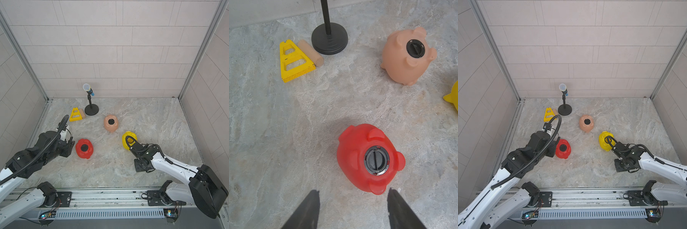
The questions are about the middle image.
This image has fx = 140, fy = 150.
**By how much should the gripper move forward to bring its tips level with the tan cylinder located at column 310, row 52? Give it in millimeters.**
360 mm

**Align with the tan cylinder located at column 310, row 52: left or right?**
Left

